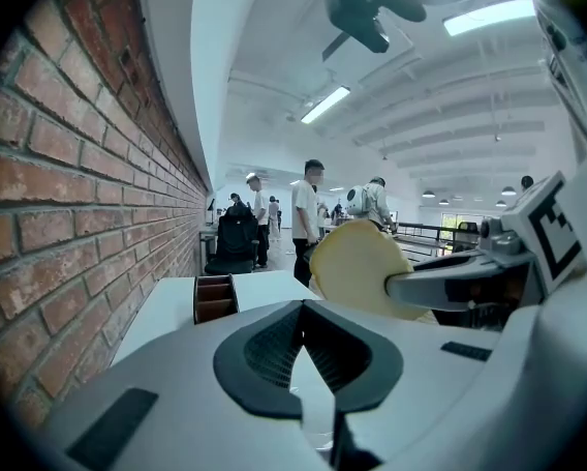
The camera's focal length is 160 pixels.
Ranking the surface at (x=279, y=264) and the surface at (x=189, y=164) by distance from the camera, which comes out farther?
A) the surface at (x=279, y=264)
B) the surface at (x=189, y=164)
A) the surface at (x=279, y=264)

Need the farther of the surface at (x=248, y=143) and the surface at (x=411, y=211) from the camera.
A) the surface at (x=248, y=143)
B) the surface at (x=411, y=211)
B) the surface at (x=411, y=211)

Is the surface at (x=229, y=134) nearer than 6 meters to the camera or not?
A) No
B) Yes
B) Yes

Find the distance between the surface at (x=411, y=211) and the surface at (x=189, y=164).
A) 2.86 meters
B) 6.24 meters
B) 6.24 meters

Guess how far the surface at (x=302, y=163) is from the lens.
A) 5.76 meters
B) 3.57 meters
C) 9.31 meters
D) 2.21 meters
B) 3.57 meters

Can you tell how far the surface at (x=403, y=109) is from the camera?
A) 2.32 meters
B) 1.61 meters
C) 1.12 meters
A) 2.32 meters

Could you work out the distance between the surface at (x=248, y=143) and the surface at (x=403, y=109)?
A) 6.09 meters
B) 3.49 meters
B) 3.49 meters

